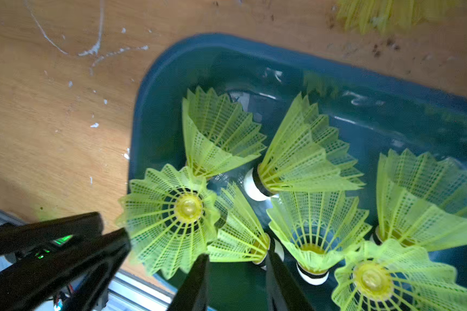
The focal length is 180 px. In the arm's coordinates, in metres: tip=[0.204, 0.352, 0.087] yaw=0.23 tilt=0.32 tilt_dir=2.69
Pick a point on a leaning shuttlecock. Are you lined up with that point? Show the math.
Leaning shuttlecock: at (237, 224)
Going straight down, the gripper lands at: (249, 210)
Error right in the image ≈ -0.008 m
Error up in the image ≈ -0.008 m
Image right, in the arm's axes = (cos(yaw), sin(yaw)) = (cos(0.23), sin(0.23)) = (0.974, 0.228)
Image up, in the arm's axes = (-sin(yaw), cos(yaw)) = (-0.228, 0.974)
Move = error right · image right + error up · image up = -0.008 · (0.974, 0.228) + (-0.008) · (-0.228, 0.974) = (-0.006, -0.010) m
New position = tip + move = (0.204, 0.352) + (-0.006, -0.010) = (0.198, 0.342) m
Distance to move = √((-0.006)² + (-0.010)²) = 0.012 m
Lined up (within 0.02 m)? 0.012 < 0.02, so yes
